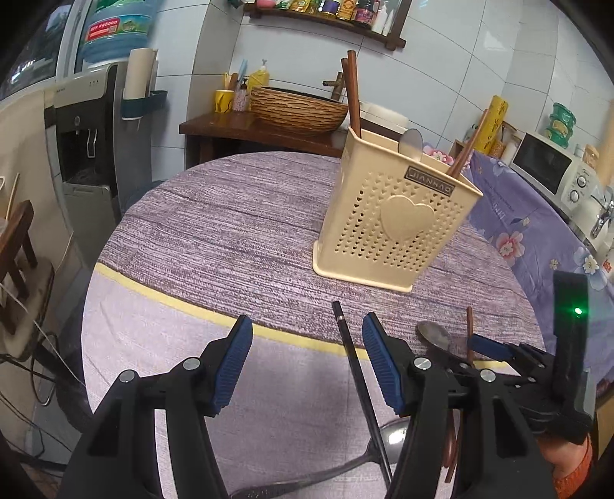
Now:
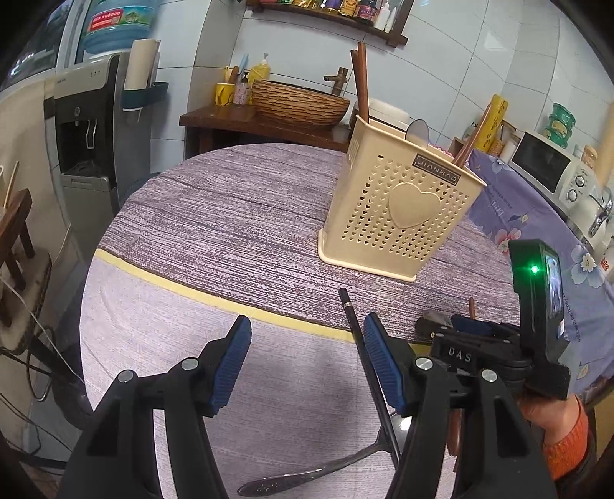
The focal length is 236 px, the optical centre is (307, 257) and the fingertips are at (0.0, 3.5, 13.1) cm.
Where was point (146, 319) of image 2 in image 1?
[144, 332]
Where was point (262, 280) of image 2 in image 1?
[256, 294]
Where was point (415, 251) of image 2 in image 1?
[409, 262]
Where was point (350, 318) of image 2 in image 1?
[342, 332]
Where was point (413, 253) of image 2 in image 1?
[408, 265]
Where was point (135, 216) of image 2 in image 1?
[133, 230]
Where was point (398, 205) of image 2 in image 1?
[390, 218]
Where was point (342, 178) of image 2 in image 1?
[335, 190]
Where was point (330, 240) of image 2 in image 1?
[324, 253]
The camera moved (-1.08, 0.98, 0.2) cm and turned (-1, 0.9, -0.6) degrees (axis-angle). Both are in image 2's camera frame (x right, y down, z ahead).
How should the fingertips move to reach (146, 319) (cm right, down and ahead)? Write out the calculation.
Same point in image 1: (144, 332)
Lens distortion: too large to triangulate
Depth ≈ 15.7 cm
Right of the camera ≈ -13.4 cm
Down from the camera ≈ 5.1 cm
From the fingertips = (right, down, depth) - fingertips = (-13.4, 5.1, 15.7) - (0.0, 3.5, 13.1) = (-13.4, 1.6, 2.6) cm
Would closing now pinch that exact spot? no
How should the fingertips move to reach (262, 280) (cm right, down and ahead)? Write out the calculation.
Same point in image 1: (256, 294)
Lens distortion: too large to triangulate
Depth ≈ 22.3 cm
Right of the camera = (x - centre x) * depth / focal length = (262 - 307) * 22.3 / 236 = -4.3 cm
Down from the camera = (y - centre y) * depth / focal length = (280 - 257) * 22.3 / 236 = 2.2 cm
From the fingertips = (right, down, depth) - fingertips = (-4.3, 2.2, 22.3) - (0.0, 3.5, 13.1) = (-4.3, -1.3, 9.2) cm
Would closing now pinch that exact spot? no
